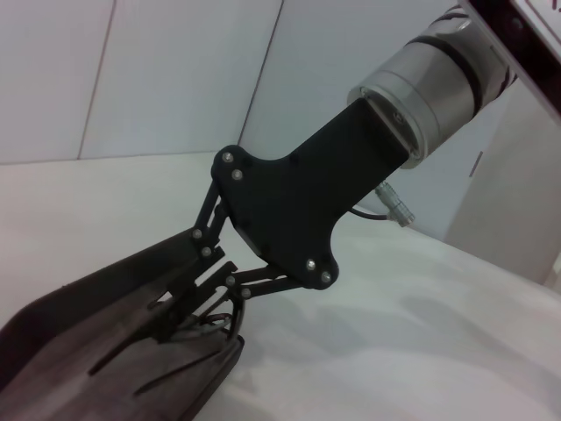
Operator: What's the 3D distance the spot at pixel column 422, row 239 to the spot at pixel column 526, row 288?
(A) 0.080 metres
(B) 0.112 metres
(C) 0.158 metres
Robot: (C)
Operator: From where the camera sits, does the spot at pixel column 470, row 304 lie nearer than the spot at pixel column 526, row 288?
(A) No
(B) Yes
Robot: (B)
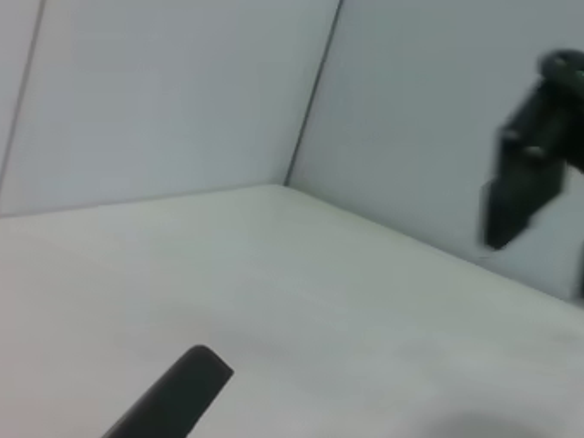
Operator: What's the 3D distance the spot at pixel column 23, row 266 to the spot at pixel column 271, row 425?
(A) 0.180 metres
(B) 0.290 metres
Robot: (A)
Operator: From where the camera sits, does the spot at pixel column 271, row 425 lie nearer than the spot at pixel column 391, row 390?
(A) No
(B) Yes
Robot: (B)
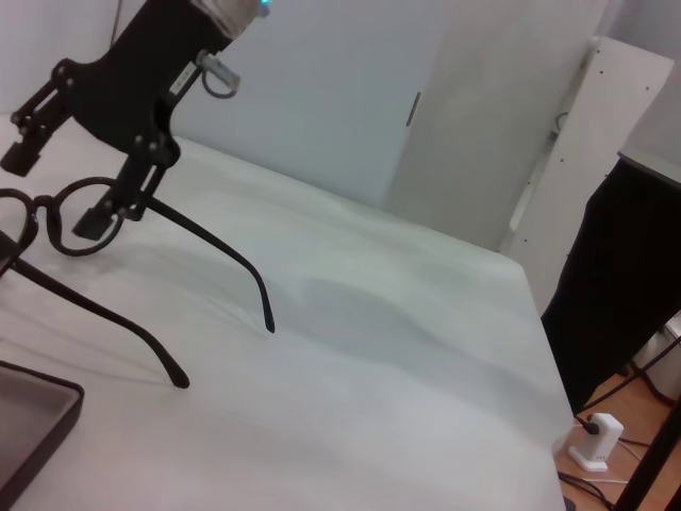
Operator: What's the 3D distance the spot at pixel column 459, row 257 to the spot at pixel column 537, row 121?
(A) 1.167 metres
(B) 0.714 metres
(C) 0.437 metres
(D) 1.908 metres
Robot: (A)
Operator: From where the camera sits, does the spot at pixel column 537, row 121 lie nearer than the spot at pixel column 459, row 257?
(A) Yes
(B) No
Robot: (B)
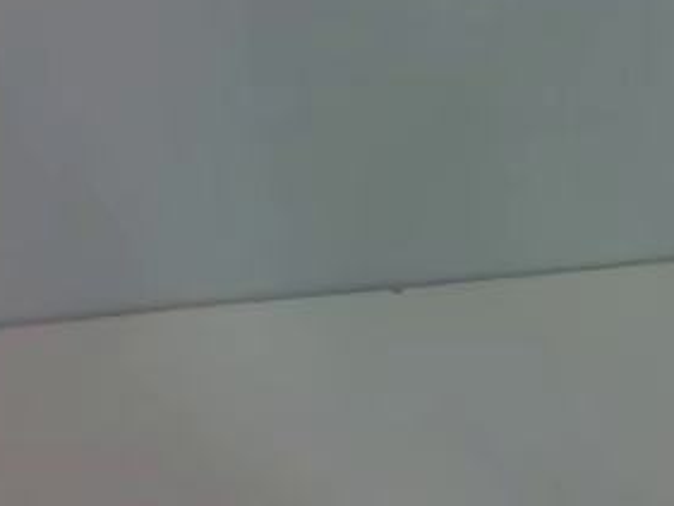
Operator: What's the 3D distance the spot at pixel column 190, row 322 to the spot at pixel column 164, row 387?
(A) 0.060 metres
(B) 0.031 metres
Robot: (B)
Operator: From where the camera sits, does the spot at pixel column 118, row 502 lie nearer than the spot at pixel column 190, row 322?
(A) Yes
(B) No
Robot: (A)
